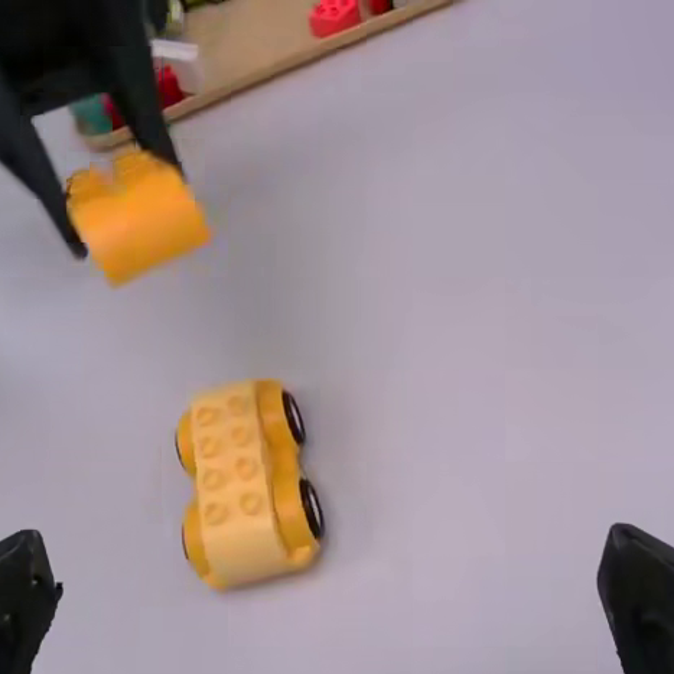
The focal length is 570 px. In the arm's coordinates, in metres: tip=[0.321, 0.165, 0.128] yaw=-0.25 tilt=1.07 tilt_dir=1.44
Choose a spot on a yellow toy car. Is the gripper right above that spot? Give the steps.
Yellow toy car: pixel (254, 515)
Going straight down, the gripper lands at: (421, 663)
Gap right in the image ≈ -0.060 m
Gap up in the image ≈ 0.054 m
Image right, in the arm's axes = (cos(yaw), sin(yaw)) = (cos(-0.25), sin(-0.25)) = (0.969, -0.247)
Image up, in the arm's axes = (-sin(yaw), cos(yaw)) = (0.247, 0.969)
Move = gap right × image right + gap up × image up = -0.060 × (0.969, -0.247) + 0.054 × (0.247, 0.969) = (-0.045, 0.067) m
Target = tip + move = (0.321, 0.165) + (-0.045, 0.067) = (0.276, 0.232) m
Distance to move = √((-0.045)² + 0.067²) = 0.081 m
Lined up (within 0.02 m)? 0.081 ≥ 0.02, so no
